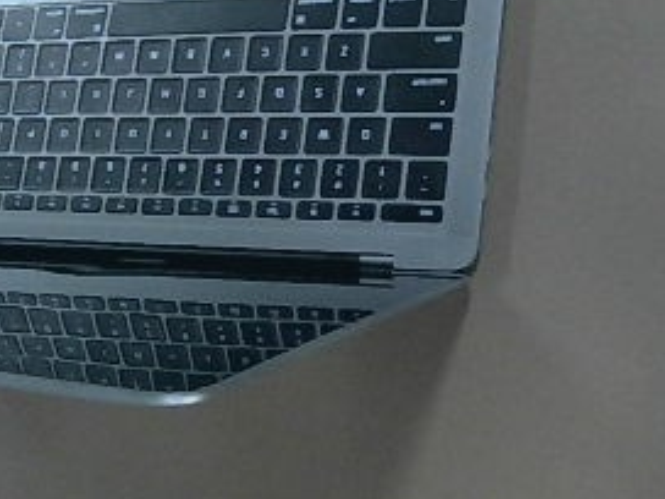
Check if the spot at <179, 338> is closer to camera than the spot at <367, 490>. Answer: yes
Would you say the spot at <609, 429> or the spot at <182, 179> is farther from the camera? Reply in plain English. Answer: The spot at <182, 179> sits farther back.
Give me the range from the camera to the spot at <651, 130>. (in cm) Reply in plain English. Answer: Depth: 42.8 centimeters.
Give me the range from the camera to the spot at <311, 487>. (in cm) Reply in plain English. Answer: Around 45.2 centimeters.
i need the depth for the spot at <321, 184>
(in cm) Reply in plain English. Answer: It's roughly 47.0 centimeters from the lens.
